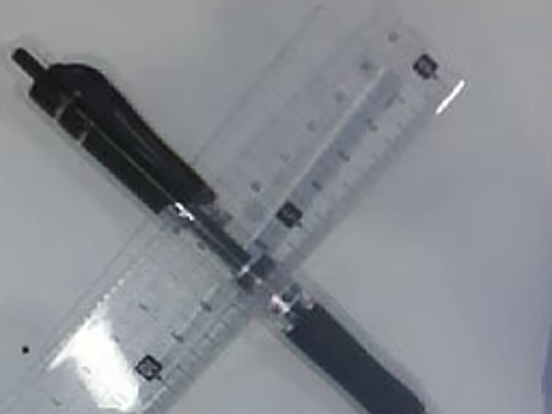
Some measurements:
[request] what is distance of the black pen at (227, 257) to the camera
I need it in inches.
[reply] About 10.4 inches
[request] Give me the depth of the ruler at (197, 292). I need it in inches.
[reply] About 10.3 inches
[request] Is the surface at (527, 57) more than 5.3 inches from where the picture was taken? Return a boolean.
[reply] True
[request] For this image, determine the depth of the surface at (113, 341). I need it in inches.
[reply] About 10.2 inches
